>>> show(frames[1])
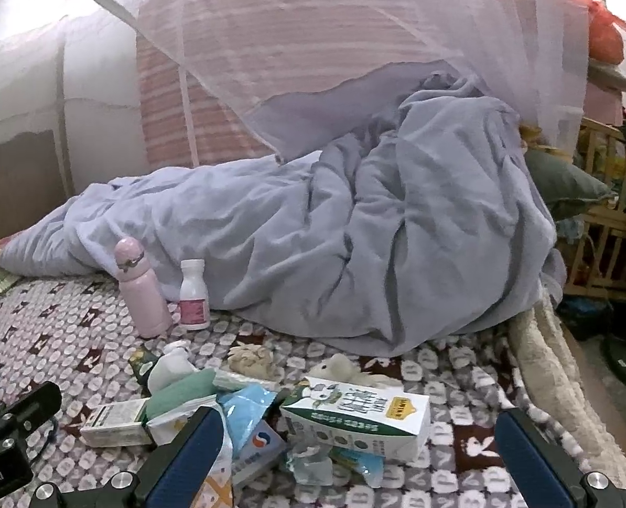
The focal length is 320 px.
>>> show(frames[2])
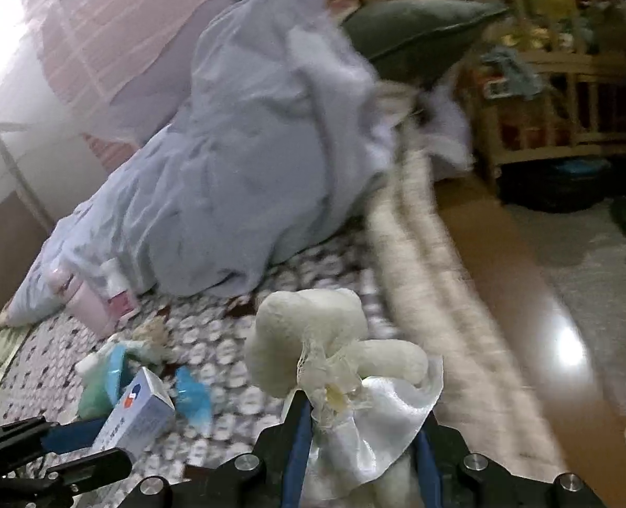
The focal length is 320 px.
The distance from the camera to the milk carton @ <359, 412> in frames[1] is 9 inches.
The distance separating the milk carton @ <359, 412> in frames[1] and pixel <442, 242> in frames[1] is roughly 8 inches.
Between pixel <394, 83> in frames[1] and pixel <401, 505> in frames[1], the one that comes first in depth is pixel <401, 505> in frames[1].
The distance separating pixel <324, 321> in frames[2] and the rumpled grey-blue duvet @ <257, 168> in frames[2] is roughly 8 inches.
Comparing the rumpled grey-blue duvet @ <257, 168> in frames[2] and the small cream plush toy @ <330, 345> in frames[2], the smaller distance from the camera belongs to the small cream plush toy.
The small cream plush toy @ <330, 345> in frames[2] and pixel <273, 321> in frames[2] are 1 inch apart.
